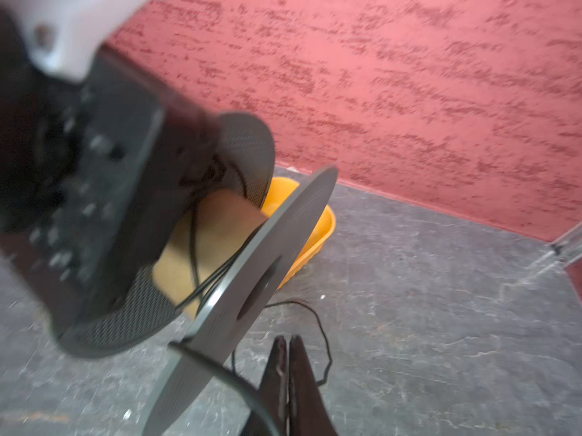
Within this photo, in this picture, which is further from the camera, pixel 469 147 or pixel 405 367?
pixel 469 147

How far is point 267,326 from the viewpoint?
36.6 cm

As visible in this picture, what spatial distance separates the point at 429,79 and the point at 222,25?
0.39m

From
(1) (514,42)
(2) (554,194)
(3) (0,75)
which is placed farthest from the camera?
(2) (554,194)

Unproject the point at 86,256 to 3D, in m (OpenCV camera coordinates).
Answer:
(-0.053, 0.009, 0.062)

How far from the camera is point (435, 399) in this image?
0.34 m

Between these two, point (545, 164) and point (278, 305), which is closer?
point (278, 305)

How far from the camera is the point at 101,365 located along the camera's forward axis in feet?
1.02

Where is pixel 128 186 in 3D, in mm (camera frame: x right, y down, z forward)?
(-38, -7, 56)

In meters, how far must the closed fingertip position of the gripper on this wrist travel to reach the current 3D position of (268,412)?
0.04

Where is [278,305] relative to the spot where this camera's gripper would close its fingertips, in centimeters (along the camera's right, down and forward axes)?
(-1.6, 8.0, 29.2)

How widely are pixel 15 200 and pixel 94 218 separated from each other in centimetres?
1.7

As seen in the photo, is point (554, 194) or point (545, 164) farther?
point (554, 194)

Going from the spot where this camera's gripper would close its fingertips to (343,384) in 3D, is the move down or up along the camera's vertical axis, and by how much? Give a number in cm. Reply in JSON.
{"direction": "down", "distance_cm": 15.8}

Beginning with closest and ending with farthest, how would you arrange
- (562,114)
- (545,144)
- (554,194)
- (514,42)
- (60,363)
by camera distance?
1. (60,363)
2. (514,42)
3. (562,114)
4. (545,144)
5. (554,194)

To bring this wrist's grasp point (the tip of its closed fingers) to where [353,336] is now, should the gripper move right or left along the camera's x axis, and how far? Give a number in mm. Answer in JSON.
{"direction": "right", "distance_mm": 96}

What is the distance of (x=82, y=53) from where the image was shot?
2.13 inches

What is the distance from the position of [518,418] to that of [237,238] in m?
0.44

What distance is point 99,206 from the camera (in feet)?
0.20

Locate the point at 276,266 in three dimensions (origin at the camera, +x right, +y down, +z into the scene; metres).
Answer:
(-0.010, 0.030, 0.163)

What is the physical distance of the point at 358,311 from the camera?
0.40m

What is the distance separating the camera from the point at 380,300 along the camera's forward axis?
41.5 centimetres

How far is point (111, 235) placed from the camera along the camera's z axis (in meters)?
0.06

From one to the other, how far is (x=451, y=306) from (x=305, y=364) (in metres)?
0.45

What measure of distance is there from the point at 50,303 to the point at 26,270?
0.041 feet

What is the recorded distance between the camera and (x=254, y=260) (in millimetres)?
108

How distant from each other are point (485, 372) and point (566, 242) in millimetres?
402
